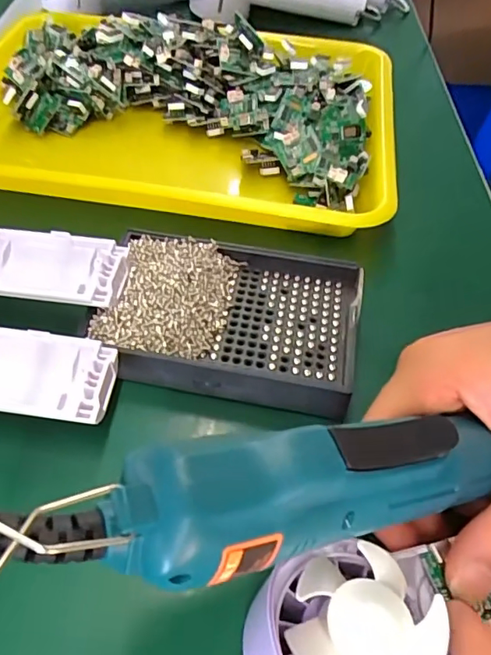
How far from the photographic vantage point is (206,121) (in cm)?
39.7

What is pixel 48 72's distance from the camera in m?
0.388

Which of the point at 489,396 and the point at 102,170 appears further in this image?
the point at 102,170

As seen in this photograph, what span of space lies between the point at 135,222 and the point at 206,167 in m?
0.098

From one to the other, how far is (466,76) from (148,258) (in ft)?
4.562

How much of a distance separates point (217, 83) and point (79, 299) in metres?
0.237

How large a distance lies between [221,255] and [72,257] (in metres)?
0.083

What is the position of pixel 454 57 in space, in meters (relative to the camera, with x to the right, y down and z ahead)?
(0.497, -0.645, 1.311)

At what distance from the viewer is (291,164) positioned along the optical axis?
1.181 feet

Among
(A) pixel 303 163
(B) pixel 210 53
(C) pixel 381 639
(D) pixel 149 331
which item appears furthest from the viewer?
(B) pixel 210 53

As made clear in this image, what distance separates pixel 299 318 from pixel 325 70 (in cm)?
23.5

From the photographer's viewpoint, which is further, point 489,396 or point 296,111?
point 296,111

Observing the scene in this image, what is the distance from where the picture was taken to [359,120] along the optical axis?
1.199 ft

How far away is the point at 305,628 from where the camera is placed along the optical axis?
0.159 metres

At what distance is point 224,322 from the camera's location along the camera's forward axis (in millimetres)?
274

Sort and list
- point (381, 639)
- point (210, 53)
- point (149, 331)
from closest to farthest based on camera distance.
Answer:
point (381, 639), point (149, 331), point (210, 53)

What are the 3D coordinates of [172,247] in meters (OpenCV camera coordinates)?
(-0.042, -0.045, 0.294)

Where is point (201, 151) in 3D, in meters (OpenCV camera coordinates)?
(-0.036, -0.138, 0.413)

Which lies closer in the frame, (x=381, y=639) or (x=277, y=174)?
(x=381, y=639)

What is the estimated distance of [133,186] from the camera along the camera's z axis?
0.321 m

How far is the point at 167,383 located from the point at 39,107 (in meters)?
0.262

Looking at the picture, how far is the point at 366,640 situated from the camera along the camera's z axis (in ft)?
0.493

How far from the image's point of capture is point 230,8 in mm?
531
